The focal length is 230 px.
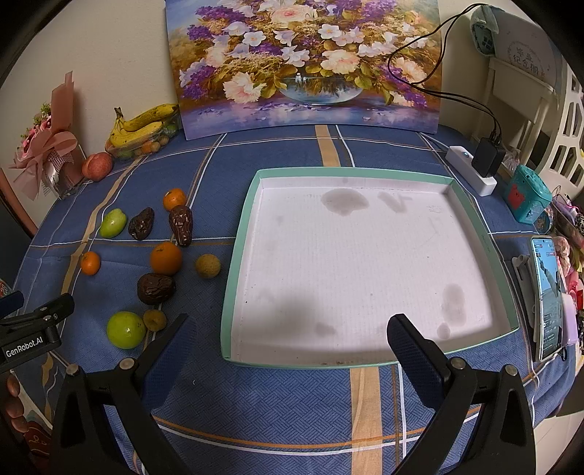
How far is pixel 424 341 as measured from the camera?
7.3 cm

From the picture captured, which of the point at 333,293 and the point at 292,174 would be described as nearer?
the point at 333,293

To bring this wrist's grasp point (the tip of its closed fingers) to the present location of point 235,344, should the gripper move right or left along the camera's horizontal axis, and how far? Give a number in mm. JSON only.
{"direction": "left", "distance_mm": 49}

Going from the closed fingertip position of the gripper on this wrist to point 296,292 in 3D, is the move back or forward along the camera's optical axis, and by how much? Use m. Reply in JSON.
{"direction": "forward", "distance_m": 0.079}

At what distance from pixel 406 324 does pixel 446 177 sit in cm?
28.3

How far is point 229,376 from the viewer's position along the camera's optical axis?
0.167 m

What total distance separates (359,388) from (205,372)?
0.135 meters

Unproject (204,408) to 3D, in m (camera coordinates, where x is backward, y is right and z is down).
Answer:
(-0.148, -0.075, 0.137)

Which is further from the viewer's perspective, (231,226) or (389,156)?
(389,156)

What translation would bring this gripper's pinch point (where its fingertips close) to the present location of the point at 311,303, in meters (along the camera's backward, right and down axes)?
(-0.072, 0.018, 0.012)

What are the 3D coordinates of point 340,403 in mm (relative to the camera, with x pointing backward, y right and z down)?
(-148, 41, 125)

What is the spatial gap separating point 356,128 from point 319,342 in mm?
415

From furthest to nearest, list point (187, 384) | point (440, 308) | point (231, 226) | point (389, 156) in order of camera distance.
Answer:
point (389, 156), point (231, 226), point (440, 308), point (187, 384)

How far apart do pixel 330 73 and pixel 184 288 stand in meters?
0.452

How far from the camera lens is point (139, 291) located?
0.644 ft

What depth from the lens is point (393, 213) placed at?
0.848 ft

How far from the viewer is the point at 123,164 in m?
0.425

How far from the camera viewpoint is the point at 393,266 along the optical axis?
0.708 ft

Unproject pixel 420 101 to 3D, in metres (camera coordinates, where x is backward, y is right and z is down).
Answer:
(-0.351, 0.286, -0.328)

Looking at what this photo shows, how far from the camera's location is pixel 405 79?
0.321 metres

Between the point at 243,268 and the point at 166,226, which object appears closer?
the point at 243,268

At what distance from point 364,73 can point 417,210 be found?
1.022 feet

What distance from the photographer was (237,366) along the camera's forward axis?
172 mm

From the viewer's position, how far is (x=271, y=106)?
39.0cm

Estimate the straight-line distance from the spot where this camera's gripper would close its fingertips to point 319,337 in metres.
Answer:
0.070

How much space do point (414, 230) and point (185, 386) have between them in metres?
0.297

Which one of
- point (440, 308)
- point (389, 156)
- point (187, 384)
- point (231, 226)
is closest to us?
point (187, 384)
